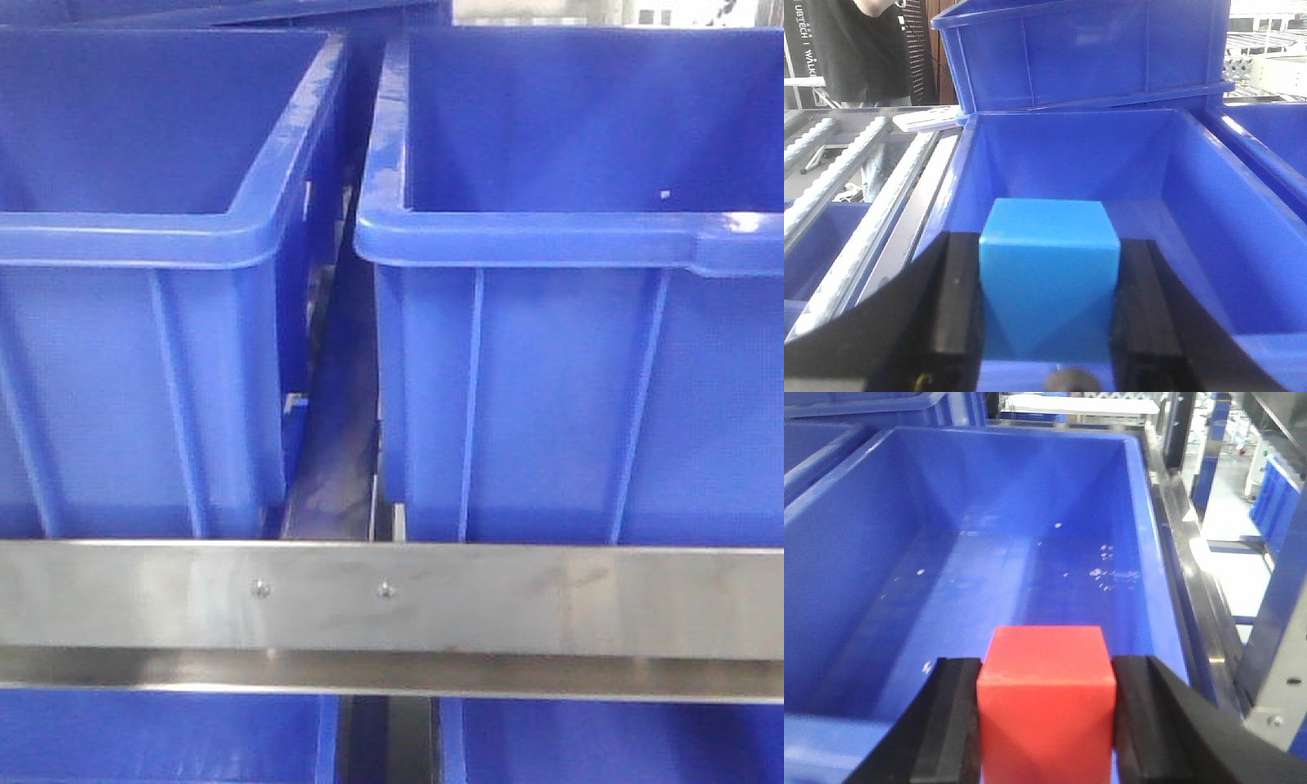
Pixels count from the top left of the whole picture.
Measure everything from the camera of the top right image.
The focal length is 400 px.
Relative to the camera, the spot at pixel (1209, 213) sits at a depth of 534 mm.
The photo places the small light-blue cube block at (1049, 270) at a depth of 99 mm.
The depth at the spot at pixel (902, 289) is 85 mm.
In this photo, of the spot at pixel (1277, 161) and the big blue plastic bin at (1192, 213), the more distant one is the big blue plastic bin at (1192, 213).
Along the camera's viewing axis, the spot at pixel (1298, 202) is 422 mm out.
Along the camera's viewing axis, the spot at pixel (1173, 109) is 651 mm out.
